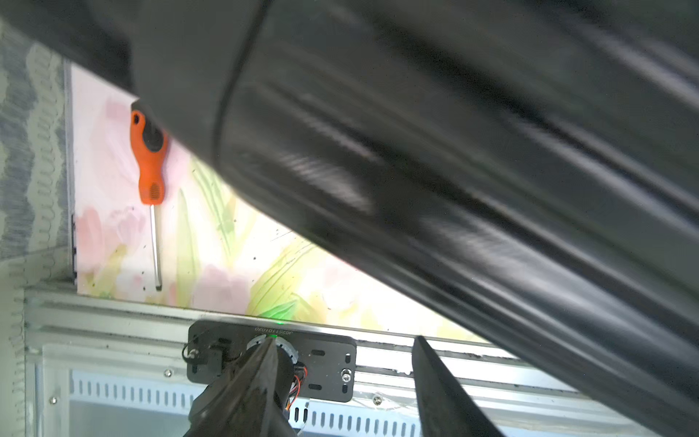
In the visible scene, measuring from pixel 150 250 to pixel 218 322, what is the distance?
11.2cm

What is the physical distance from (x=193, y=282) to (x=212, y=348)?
76mm

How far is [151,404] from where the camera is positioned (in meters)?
0.30

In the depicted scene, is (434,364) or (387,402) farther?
(387,402)

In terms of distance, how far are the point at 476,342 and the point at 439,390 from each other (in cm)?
26.6

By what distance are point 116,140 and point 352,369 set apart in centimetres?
36.5

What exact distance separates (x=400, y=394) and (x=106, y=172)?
1.376ft

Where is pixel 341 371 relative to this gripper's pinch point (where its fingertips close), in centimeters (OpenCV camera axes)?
(-0.4, 12.3, 19.1)

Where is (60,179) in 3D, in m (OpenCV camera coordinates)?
(-0.330, -0.037, 0.284)

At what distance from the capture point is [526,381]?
288 millimetres

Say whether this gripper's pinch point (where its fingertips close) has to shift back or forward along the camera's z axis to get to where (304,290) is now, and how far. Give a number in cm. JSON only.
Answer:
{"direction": "forward", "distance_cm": 19.0}

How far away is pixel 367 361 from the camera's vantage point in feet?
0.96

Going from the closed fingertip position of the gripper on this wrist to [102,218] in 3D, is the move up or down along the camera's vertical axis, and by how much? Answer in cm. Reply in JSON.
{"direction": "up", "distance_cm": 4.5}

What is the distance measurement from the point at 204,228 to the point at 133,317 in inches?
5.42

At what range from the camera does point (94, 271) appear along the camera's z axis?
0.959 feet

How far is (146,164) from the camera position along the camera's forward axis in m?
0.26

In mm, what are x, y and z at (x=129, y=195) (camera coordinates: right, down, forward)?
(-249, -19, 282)

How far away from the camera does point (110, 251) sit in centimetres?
28.9

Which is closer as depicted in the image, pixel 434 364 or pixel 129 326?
pixel 434 364

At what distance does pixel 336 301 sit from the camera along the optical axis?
0.937 feet

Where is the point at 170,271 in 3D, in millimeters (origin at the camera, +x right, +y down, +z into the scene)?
(-206, 65, 289)

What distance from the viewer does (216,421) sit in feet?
0.20

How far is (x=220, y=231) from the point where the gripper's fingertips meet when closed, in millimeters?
238

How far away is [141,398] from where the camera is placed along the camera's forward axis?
303 millimetres
